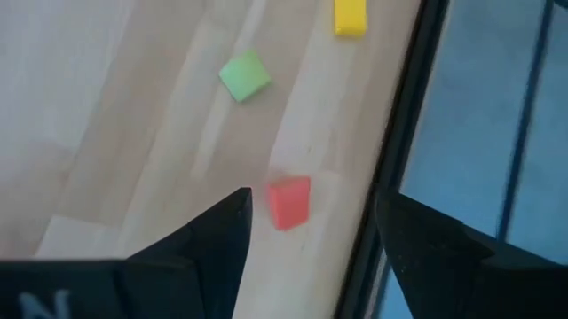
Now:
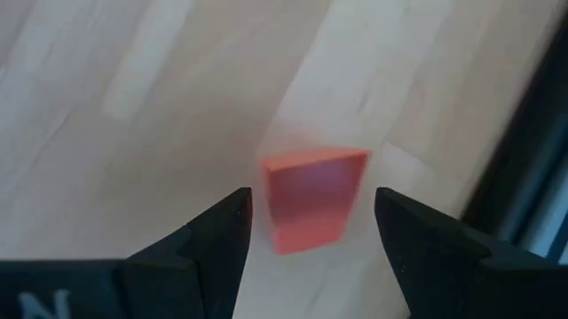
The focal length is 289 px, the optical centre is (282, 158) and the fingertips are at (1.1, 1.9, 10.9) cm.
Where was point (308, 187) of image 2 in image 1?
[287, 197]
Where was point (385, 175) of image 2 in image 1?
[323, 186]
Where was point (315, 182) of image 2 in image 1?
[290, 194]
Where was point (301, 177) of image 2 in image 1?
[284, 192]
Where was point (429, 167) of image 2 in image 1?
[345, 177]
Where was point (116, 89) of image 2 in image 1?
[198, 160]
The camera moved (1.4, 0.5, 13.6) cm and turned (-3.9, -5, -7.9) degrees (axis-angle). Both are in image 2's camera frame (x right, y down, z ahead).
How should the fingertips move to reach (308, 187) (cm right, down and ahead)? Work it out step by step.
In image 1: (287, 197)
Lens distortion: small
With the camera's turn undone = (287, 197) rotated by (3.9, 5, 7.9) degrees = (308, 179)
Disparity in y = 179 - 187 = -8 px, too small to triangulate
Depth by eye: about 11.0 cm
Right of the camera = (x - centre x) * depth / focal length = (308 - 282) * 11.0 / 289 = 1.0 cm
Down from the camera = (y - centre y) * depth / focal length = (187 - 158) * 11.0 / 289 = 1.1 cm
Offset = (right, down, depth) - fingertips = (1.0, 1.1, 11.0) - (1.1, 1.9, 10.9) = (-0.1, -0.8, 0.1) cm
Between the fingers? yes
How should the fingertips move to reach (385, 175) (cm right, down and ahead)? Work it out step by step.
In image 1: (323, 186)
Lens distortion: small
With the camera's turn undone = (323, 186) rotated by (3.9, 5, 7.9) degrees = (346, 174)
Disparity in x = 346 - 385 = -39 px
Pixels from centre = 346 - 282 = 64 px
Depth = (focal length * move right - pixels from centre * move ahead) / disparity = (289 * 1.4 - 64 * 13.6) / (-39) = (404.6 - 870.4) / (-39) = -465.8 / (-39) = 11.9 cm
Right of the camera = (x - centre x) * depth / focal length = (385 - 282) * 11.9 / 289 = 4.2 cm
Down from the camera = (y - centre y) * depth / focal length = (175 - 158) * 11.9 / 289 = 0.7 cm
Offset = (right, down, depth) - fingertips = (4.2, 0.7, 11.9) - (1.1, 1.9, 10.9) = (3.1, -1.2, 1.0) cm
Between the fingers? maybe
